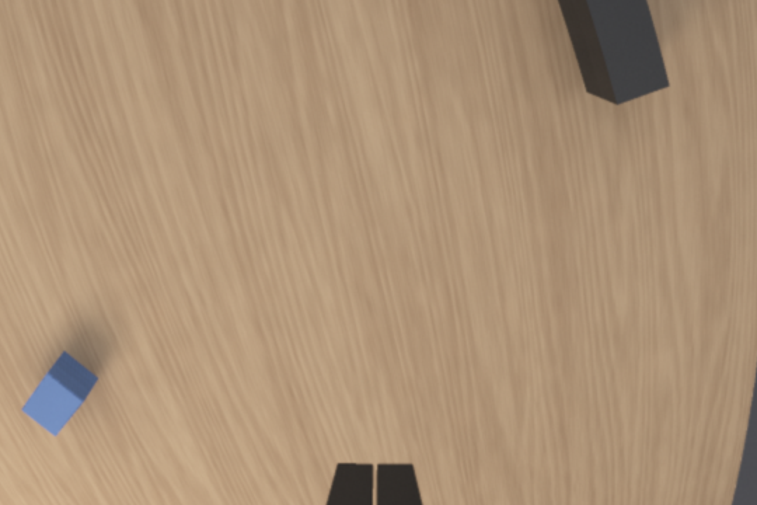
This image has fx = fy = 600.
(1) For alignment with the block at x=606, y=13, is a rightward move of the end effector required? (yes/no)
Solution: yes
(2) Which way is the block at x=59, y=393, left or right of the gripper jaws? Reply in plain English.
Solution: Left, I think.
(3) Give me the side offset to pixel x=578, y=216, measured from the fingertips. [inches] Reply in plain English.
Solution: About 3.2 inches to the right, I think.
